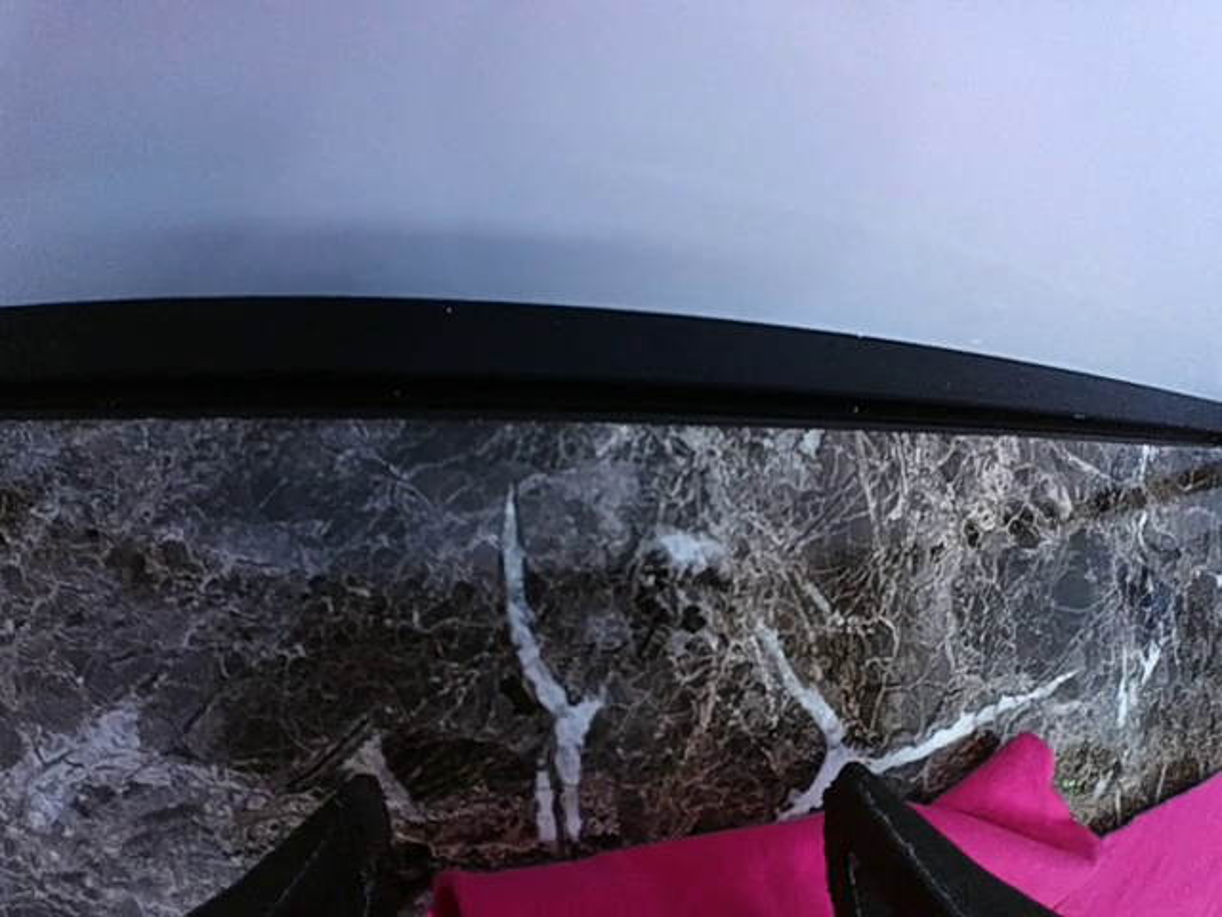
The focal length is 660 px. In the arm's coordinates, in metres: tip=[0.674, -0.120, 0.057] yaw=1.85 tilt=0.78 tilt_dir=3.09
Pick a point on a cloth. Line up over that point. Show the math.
Cloth: pixel (1007, 820)
Going straight down, the gripper lands at: (564, 779)
Gap right in the picture ≈ 0.114 m
Gap up in the picture ≈ -0.027 m
Picture right, in the arm's axes = (cos(yaw), sin(yaw)) = (cos(1.85), sin(1.85)) = (-0.276, 0.961)
Picture up, in the arm's axes = (-sin(yaw), cos(yaw)) = (-0.961, -0.276)
Move = gap right * picture right + gap up * picture up = 0.114 * (-0.276, 0.961) + (-0.027) * (-0.961, -0.276) = (-0.006, 0.117) m
Target = tip + move = (0.674, -0.120) + (-0.006, 0.117) = (0.668, -0.003) m
Length of the move = sqrt((-0.006)^2 + 0.117^2) = 0.117 m
Lined up already (within 0.02 m)? 0.117 >= 0.02, so no
